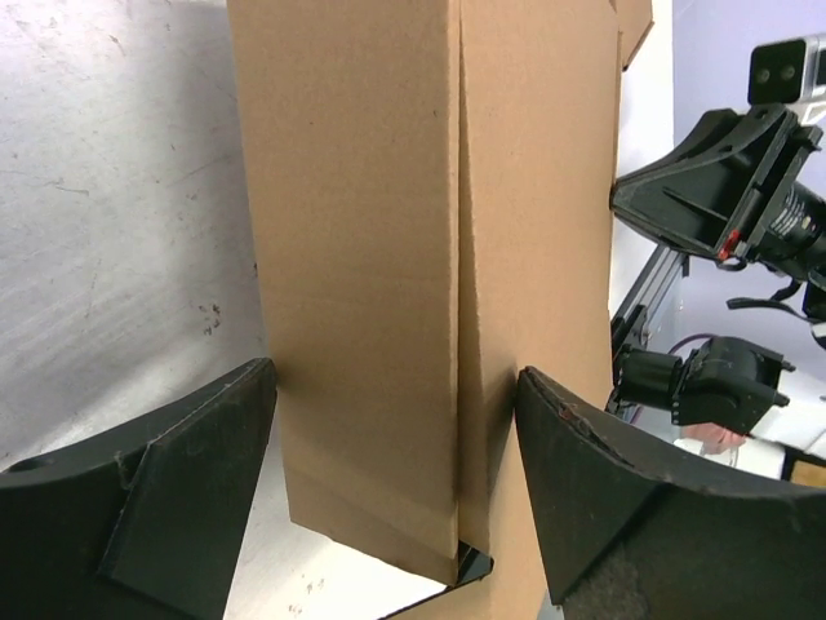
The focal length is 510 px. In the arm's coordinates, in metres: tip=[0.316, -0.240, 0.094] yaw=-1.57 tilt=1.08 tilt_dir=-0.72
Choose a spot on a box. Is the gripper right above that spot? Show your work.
Box: pixel (431, 141)
Spot straight below the gripper: (393, 374)
Gap right in the picture ≈ -0.017 m, ignoring height (the point only appears right of the landing spot because of the viewpoint)
Gap up in the picture ≈ 0.061 m
Picture right, in the arm's axes = (cos(yaw), sin(yaw)) = (cos(-1.57), sin(-1.57)) = (0.001, -1.000)
Picture up, in the arm's axes = (-sin(yaw), cos(yaw)) = (1.000, 0.001)
Move = gap right × picture right + gap up × picture up = -0.017 × (0.001, -1.000) + 0.061 × (1.000, 0.001) = (0.061, 0.017) m
Goal = tip + move = (0.316, -0.240) + (0.061, 0.017) = (0.377, -0.223) m
Length of the move = √(0.061² + 0.017²) = 0.063 m
Lined up (within 0.02 m)? 0.063 ≥ 0.02, so no
